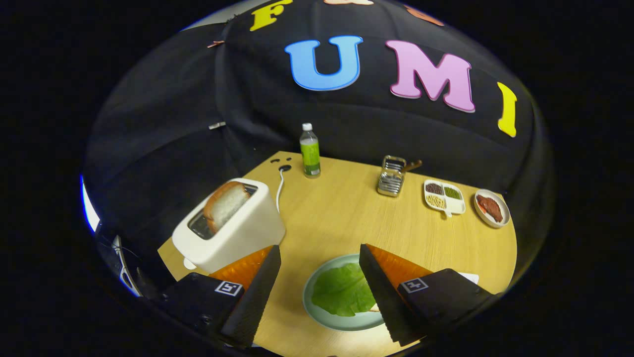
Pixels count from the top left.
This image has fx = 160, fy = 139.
Input: For this image, is the camera closer to the wooden tabletop at (341,218) or not, when compared with the small metal rack at (391,177)?
Output: yes
Input: Quick one: depth of the white toaster at (231,230)?
Output: roughly 198 millimetres
Input: Give me the range from the camera to the green label at (310,151).
Output: roughly 529 millimetres
Input: Pixel (272,162) vs the white divided tray at (444,197): is the first one farther from the camera?
Output: yes
Input: Pixel (312,270) is further than pixel (375,283) by how much?
Output: roughly 204 millimetres
